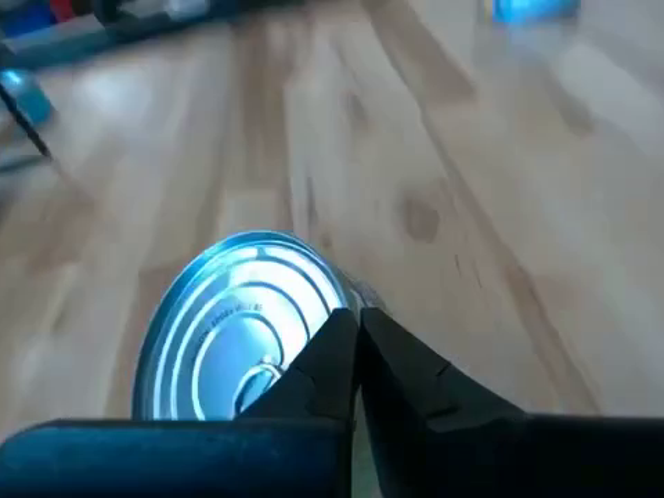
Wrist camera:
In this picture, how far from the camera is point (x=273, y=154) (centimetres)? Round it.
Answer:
Approximately 30 centimetres.
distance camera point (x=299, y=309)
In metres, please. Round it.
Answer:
Roughly 0.12 metres from the viewpoint.
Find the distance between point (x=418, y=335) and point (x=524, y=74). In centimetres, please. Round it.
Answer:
Somewhere around 22 centimetres.
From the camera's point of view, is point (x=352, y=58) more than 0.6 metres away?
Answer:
No
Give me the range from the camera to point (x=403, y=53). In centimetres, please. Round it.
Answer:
Estimated at 37 centimetres.
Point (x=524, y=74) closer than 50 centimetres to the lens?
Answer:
Yes
